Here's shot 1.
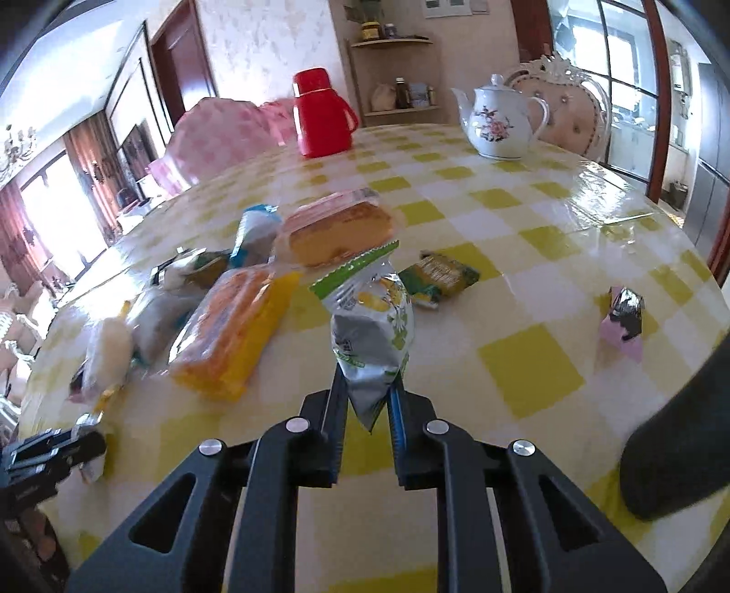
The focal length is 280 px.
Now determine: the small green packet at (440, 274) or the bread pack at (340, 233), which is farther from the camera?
The more distant is the bread pack.
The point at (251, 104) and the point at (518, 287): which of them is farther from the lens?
I think the point at (251, 104).
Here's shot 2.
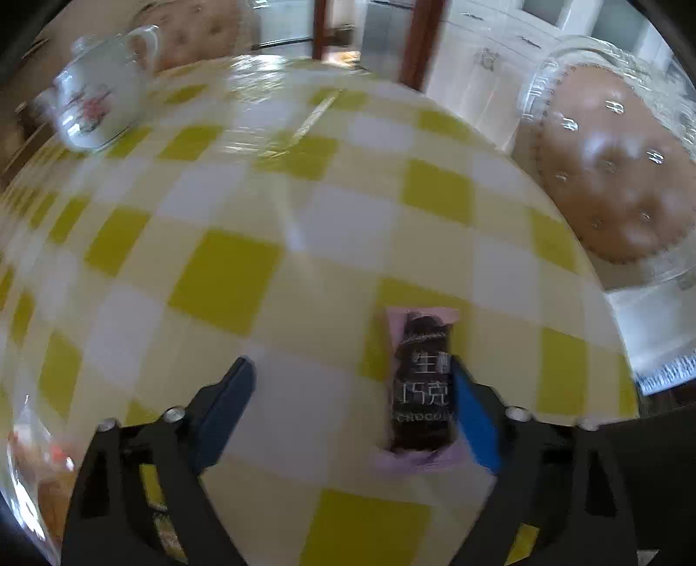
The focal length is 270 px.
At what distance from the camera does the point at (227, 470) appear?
Approximately 87 millimeters.
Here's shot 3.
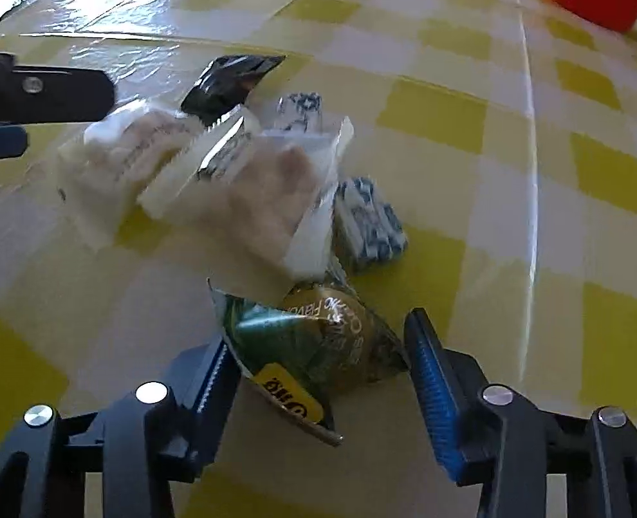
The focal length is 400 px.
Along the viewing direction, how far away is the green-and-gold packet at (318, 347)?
97 millimeters from the camera.
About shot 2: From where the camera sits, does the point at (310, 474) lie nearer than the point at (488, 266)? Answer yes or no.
Yes.
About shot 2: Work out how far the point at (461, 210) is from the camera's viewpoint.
161 millimeters or so.
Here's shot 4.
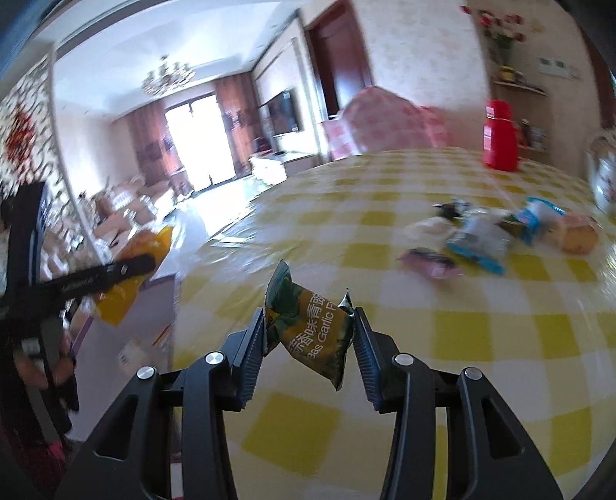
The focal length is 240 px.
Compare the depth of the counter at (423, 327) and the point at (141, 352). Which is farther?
The point at (141, 352) sits farther back.
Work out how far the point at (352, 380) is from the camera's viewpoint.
It's 162 millimeters away.
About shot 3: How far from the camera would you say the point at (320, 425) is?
It's 97 millimeters away.
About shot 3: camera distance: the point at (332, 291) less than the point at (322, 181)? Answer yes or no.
Yes.
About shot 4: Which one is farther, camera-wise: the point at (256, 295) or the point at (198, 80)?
The point at (198, 80) is more distant.
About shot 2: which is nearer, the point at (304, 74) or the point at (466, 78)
It's the point at (304, 74).
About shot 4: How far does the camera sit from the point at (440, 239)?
Roughly 275 millimeters from the viewpoint.
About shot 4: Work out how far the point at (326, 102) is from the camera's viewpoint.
It's roughly 2292 millimeters from the lens.
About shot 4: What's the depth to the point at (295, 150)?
Roughly 3646 millimeters.
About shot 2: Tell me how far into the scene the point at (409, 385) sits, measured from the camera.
Roughly 99 millimeters.
